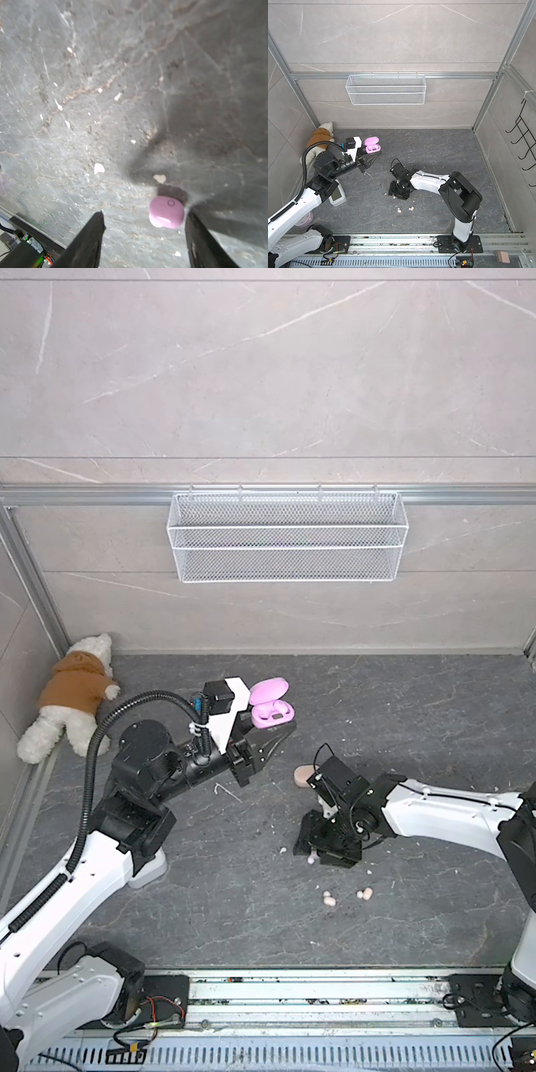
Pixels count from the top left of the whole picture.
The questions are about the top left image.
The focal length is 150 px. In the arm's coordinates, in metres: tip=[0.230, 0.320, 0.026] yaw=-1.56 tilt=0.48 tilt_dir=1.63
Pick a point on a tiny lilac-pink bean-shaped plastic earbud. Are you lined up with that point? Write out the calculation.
Tiny lilac-pink bean-shaped plastic earbud: at (166, 212)
Where the gripper would land: (153, 201)
Error right in the image ≈ 0.013 m
Error up in the image ≈ 0.009 m (measured parallel to the ground, though from here the point appears below the landing spot)
Image right, in the arm's axes = (cos(yaw), sin(yaw)) = (cos(-1.56), sin(-1.56)) = (0.011, -1.000)
Image up, in the arm's axes = (-sin(yaw), cos(yaw)) = (1.000, 0.011)
Move = error right × image right + error up × image up = 0.013 × (0.011, -1.000) + 0.009 × (1.000, 0.011) = (0.009, -0.013) m
Goal = tip + move = (0.230, 0.320) + (0.009, -0.013) = (0.239, 0.307) m
Distance to move = √(0.009² + (-0.013)²) = 0.016 m
Lined up (within 0.02 m)? 0.016 < 0.02, so yes
